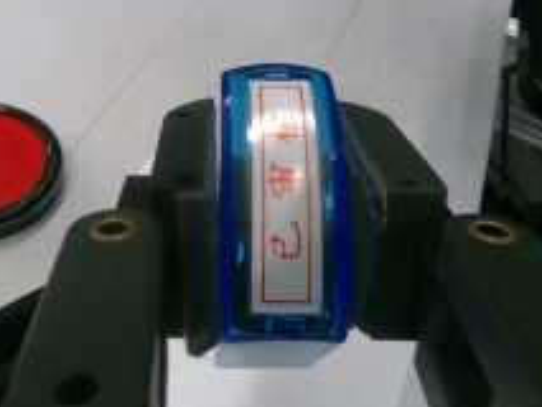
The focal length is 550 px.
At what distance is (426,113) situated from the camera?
337mm

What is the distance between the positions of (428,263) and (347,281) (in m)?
0.013

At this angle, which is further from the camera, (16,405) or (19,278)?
(19,278)

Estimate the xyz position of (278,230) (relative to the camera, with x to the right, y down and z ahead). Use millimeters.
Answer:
(1, 4, 90)

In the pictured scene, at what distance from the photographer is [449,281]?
0.078 metres

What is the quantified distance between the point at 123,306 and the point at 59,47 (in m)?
0.272

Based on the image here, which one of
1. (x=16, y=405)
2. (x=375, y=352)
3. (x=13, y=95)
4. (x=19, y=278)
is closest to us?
(x=16, y=405)

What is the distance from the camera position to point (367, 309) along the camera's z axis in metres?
0.092

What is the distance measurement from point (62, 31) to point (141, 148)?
93 millimetres

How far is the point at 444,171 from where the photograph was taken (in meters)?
0.313

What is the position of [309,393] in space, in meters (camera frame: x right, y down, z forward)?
(0.015, 0.076, 0.223)

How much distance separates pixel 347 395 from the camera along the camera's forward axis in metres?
0.226

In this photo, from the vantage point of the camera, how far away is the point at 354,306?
0.094 meters

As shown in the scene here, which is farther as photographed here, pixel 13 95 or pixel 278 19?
pixel 278 19

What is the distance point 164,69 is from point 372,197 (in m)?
0.241

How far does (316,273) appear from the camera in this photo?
3.58 inches

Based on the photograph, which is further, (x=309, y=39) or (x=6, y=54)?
(x=309, y=39)

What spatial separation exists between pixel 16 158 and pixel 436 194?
205mm

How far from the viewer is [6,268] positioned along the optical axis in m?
0.220

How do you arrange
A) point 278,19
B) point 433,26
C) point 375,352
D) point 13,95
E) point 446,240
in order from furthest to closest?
point 433,26 > point 278,19 > point 13,95 > point 375,352 > point 446,240

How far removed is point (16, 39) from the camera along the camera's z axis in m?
0.292

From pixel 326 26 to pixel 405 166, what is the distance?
0.293 meters

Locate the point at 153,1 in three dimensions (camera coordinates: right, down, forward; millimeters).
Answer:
(-73, -125, 337)
